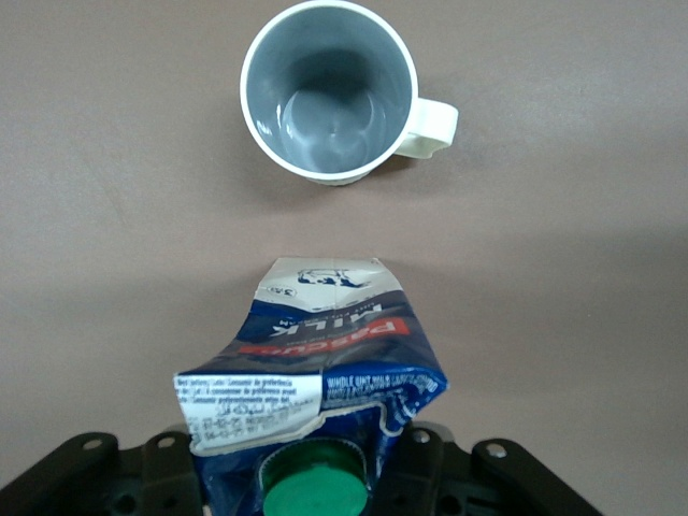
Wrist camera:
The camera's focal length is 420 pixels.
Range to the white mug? I'd say 26.9 centimeters.
